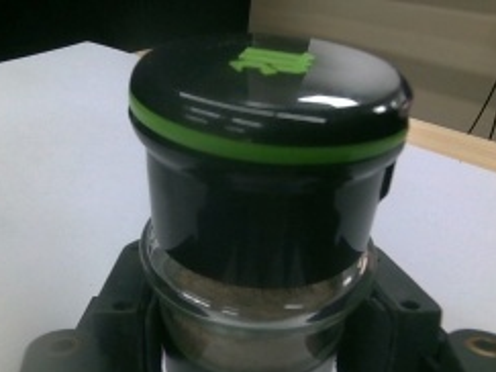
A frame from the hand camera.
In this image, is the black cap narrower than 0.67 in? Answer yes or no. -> No.
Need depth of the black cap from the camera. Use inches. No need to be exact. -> 2
